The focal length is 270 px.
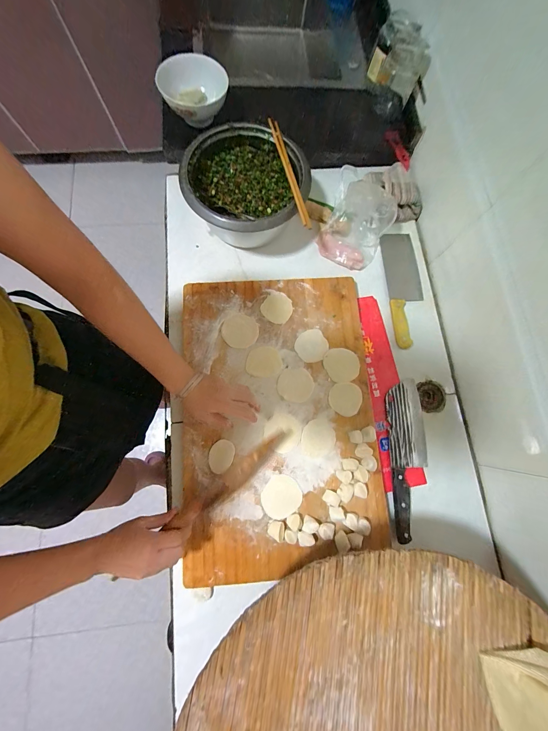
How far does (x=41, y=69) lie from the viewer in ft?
3.64

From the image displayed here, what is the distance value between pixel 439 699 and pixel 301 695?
16.6 centimetres

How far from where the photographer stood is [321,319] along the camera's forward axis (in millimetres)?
574

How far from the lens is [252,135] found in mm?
588

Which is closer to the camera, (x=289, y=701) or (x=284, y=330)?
(x=289, y=701)

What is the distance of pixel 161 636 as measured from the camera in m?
1.03

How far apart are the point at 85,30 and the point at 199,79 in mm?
901

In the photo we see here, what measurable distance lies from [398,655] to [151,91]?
180.4 cm

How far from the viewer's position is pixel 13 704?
104.8 cm

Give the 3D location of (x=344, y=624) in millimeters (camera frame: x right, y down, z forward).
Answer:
(88, 322, 336)

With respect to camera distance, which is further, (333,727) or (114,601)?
(114,601)

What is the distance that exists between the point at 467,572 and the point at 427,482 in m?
0.19

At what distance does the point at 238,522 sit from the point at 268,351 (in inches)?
12.69

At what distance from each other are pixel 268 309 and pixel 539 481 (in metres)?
0.59

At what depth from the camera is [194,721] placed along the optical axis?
1.016 feet

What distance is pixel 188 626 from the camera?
0.47m

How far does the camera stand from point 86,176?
1437 millimetres

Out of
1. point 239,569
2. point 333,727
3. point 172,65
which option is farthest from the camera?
point 172,65

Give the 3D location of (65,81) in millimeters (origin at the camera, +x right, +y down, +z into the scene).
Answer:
(-877, -1198, 1135)

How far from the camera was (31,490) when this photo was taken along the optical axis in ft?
1.45

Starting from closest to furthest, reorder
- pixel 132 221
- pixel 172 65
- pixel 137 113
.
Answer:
pixel 172 65 < pixel 137 113 < pixel 132 221

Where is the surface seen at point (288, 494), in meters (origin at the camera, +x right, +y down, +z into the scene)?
(0.027, 0.237, 0.496)
